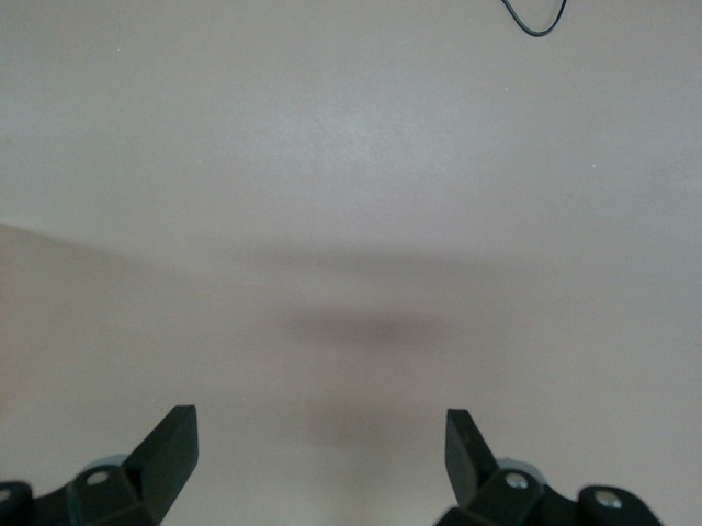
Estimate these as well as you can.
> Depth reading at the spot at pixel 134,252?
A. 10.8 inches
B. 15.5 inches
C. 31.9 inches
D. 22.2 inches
D.
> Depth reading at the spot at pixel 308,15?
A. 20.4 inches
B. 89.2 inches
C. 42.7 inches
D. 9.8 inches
A.
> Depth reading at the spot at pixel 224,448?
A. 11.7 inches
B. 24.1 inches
B.
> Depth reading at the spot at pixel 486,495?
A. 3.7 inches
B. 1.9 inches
A.
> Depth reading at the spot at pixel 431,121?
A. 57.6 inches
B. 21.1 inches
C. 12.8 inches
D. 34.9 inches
B.
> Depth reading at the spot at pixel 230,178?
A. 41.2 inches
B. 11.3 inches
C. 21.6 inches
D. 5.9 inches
C.
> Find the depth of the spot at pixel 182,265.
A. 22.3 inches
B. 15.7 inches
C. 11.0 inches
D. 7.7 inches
A.
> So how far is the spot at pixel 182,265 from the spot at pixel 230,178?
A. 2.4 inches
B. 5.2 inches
B.
